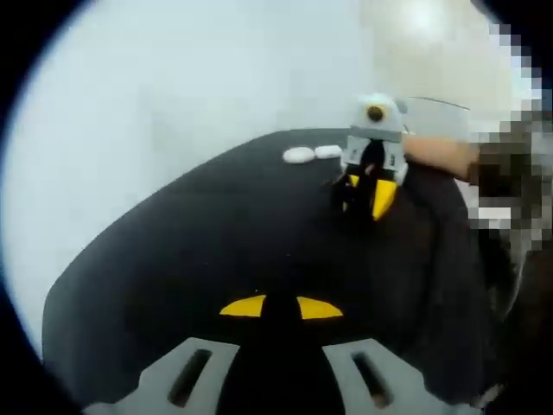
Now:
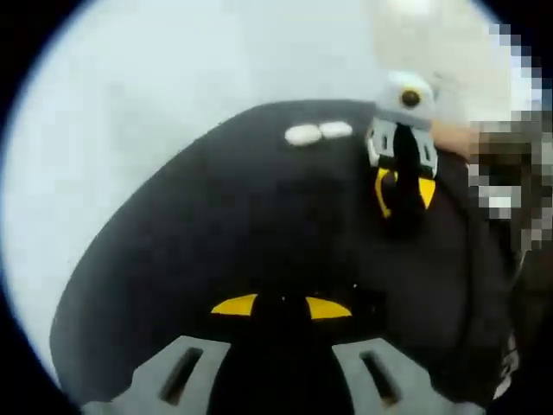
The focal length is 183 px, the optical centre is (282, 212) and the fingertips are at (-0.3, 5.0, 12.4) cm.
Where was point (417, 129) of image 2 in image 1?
[387, 141]
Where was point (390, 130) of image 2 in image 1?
[362, 144]
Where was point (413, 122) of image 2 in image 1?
[379, 134]
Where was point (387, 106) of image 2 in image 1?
[356, 123]
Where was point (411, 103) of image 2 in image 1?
[377, 118]
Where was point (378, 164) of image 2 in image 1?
[346, 172]
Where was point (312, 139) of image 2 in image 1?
[306, 158]
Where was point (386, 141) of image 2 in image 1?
[355, 153]
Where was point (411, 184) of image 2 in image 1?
[370, 186]
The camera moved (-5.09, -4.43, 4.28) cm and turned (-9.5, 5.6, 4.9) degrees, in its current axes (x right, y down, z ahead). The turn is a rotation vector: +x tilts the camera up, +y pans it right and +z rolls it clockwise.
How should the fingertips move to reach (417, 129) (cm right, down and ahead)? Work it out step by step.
Match in image 1: (387, 141)
Lens distortion: too large to triangulate
Depth ≈ 16.8 cm
Right of the camera ≈ 17.4 cm
Down from the camera ≈ -10.8 cm
Offset = (right, down, depth) - fingertips = (17.4, -10.8, 16.8) - (-0.3, 5.0, 12.4) = (17.7, -15.8, 4.4) cm
Would the fingertips close on that exact spot? no
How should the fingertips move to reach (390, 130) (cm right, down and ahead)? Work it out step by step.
Match in image 1: (362, 144)
Lens distortion: too large to triangulate
Depth ≈ 18.0 cm
Right of the camera ≈ 13.5 cm
Down from the camera ≈ -10.2 cm
Offset = (right, down, depth) - fingertips = (13.5, -10.2, 18.0) - (-0.3, 5.0, 12.4) = (13.8, -15.2, 5.6) cm
Would the fingertips close on that exact spot? no
